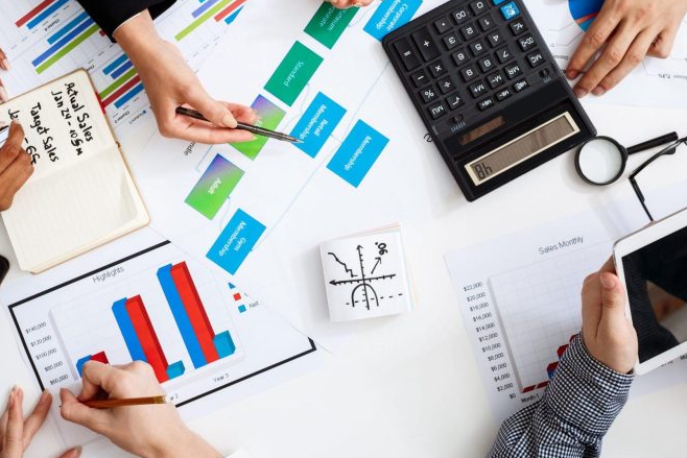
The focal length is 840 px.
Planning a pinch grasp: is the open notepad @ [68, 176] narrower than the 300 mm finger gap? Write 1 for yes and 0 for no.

1

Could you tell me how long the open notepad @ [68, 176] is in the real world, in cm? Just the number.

19.9

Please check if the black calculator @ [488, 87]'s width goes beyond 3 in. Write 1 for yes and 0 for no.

1

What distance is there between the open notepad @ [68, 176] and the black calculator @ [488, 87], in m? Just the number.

0.471

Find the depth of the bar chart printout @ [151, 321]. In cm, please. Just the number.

92.3

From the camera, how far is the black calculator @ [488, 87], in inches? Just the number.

35.3

